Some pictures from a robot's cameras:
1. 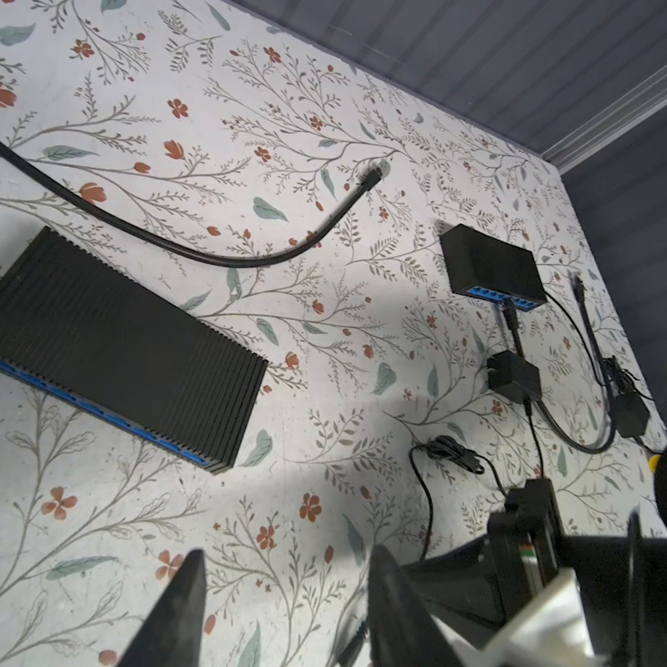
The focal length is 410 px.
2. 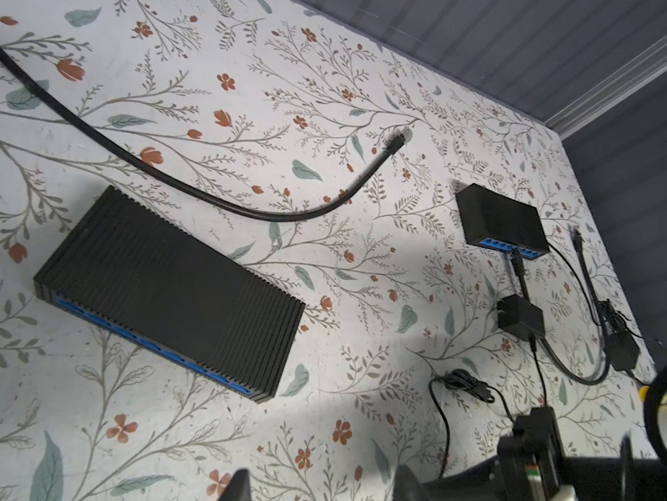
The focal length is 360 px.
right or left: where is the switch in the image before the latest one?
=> left
